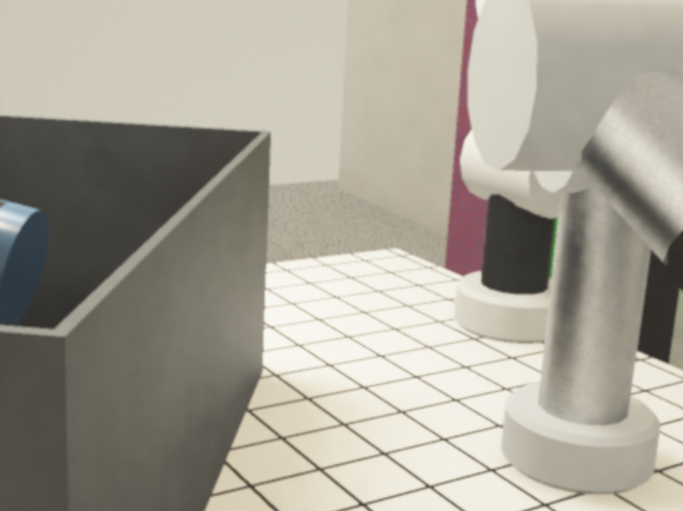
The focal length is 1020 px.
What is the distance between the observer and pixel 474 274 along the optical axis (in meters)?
0.858

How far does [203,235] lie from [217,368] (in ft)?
0.303

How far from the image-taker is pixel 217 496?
21.51 inches

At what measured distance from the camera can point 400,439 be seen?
62.6 cm

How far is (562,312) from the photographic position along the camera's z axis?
0.572m

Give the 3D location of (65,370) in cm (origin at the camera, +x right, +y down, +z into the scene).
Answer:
(-7.9, 3.3, 29.2)

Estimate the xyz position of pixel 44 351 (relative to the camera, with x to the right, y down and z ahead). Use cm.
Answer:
(-8.5, 2.7, 29.1)

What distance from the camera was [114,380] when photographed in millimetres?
343

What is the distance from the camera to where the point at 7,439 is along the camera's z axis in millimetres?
299

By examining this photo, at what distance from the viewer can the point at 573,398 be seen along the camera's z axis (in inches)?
22.68

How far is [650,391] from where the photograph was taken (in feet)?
2.370

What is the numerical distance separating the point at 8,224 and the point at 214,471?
0.174 metres

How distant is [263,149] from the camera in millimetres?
645

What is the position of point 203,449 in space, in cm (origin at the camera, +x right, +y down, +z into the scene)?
(-6.9, 9.8, 51.6)
